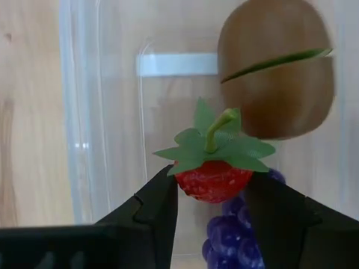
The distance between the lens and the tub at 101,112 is 5.4 in.
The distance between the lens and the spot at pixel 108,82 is 5.4 in.
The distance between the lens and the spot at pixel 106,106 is 5.4 in.
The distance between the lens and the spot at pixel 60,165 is 5.5 in.
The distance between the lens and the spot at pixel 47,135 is 5.4 in.
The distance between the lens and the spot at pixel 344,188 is 5.8 in.
